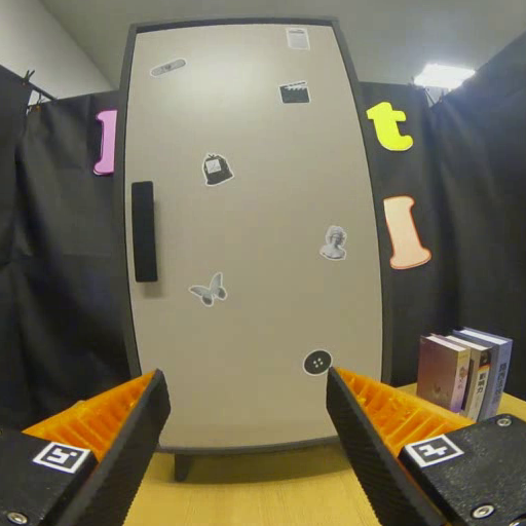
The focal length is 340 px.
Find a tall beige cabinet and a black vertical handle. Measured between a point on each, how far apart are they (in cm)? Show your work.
Tall beige cabinet: at (252, 239), depth ≈ 43.4 cm
Black vertical handle: at (144, 230), depth ≈ 40.6 cm
Difference in the image plane ≈ 13.5 cm
Depth difference = 43.4 - 40.6 = 2.8 cm
Distance = √(difference in the image plane² + depth difference²) = √(13.5² + 2.8²) = 13.8 cm
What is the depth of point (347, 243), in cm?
43.9
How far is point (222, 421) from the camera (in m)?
0.402
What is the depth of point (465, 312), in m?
0.961
